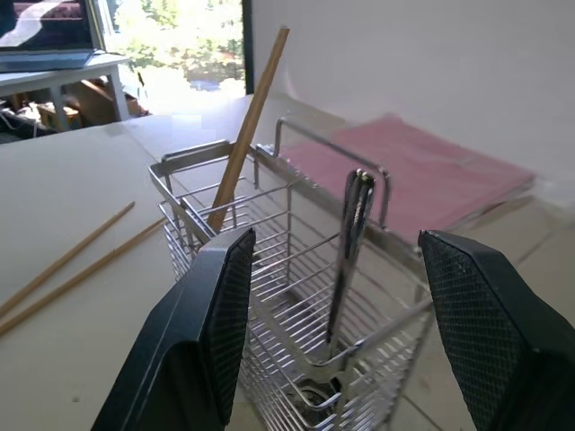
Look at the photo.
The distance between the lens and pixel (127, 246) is 416 millimeters.
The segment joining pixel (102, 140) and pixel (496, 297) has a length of 744 millimeters.
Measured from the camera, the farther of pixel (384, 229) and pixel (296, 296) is pixel (296, 296).
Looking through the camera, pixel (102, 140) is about 680 millimeters away.
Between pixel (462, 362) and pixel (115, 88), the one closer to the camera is pixel (462, 362).
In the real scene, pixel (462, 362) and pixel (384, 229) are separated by 119 millimeters, point to point.
